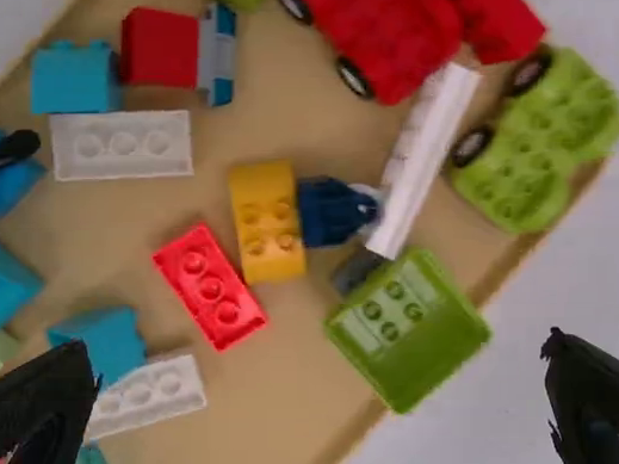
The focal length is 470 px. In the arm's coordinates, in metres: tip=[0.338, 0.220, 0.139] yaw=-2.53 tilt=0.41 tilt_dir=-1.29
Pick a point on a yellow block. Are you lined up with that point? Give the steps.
Yellow block: pixel (266, 221)
Spot straight below the gripper: (281, 244)
Gap right in the picture ≈ -0.007 m
Gap up in the picture ≈ 0.011 m
Picture right, in the arm's axes = (cos(yaw), sin(yaw)) = (cos(-2.53), sin(-2.53)) = (-0.819, -0.574)
Picture up, in the arm's axes = (-sin(yaw), cos(yaw)) = (0.574, -0.819)
Move = gap right × picture right + gap up × picture up = -0.007 × (-0.819, -0.574) + 0.011 × (0.574, -0.819) = (0.012, -0.005) m
New position = tip + move = (0.338, 0.220) + (0.012, -0.005) = (0.350, 0.215) m
Length of the move = √(0.012² + (-0.005)²) = 0.013 m
Lined up (within 0.02 m)? 0.013 < 0.02, so yes
